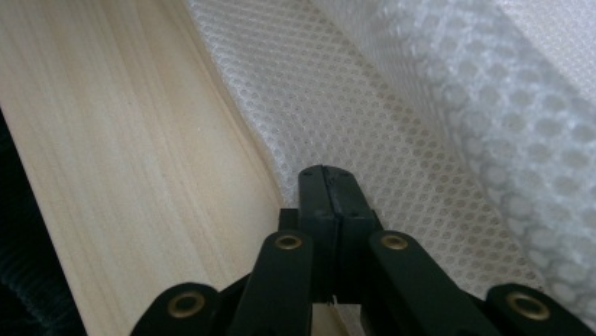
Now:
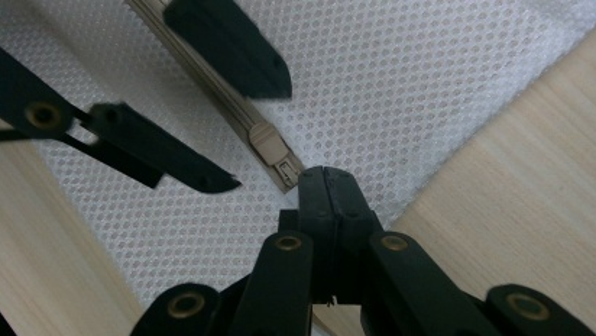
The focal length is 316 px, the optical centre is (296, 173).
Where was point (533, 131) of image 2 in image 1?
out of view
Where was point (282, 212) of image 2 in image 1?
on the gripper
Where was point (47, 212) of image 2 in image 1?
hidden
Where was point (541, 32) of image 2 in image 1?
out of view
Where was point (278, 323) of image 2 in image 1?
on the gripper
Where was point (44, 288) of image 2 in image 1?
out of view
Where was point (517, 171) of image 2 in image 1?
out of view
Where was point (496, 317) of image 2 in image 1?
on the gripper
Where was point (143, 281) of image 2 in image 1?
out of view
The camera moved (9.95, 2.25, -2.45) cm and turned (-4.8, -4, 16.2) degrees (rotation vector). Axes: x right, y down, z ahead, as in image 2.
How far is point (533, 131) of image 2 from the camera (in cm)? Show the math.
In image 1: out of view, so can't triangulate
Depth ≈ 11.7 cm
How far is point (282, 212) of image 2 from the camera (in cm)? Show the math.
In image 1: it moves with the camera, so can't triangulate
Depth ≈ 8.4 cm
